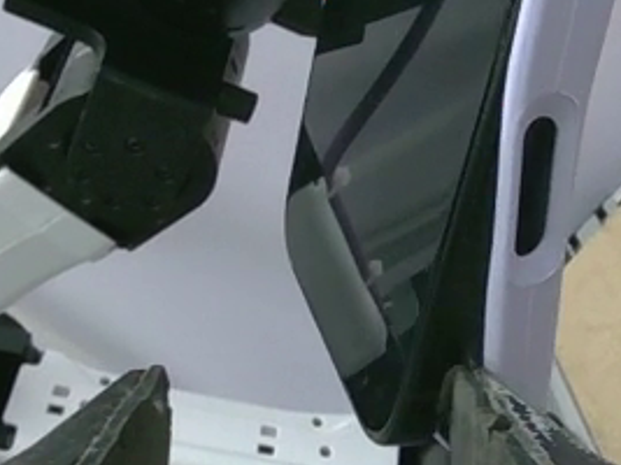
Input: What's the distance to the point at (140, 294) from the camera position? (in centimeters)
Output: About 82.2 cm.
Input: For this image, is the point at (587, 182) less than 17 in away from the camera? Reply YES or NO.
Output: NO.
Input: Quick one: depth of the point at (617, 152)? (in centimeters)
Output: About 76.4 cm.
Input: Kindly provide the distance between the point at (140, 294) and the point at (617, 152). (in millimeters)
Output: About 390 mm.
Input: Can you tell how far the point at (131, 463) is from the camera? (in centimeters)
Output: About 11.5 cm.
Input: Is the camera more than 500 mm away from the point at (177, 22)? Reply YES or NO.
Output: NO.
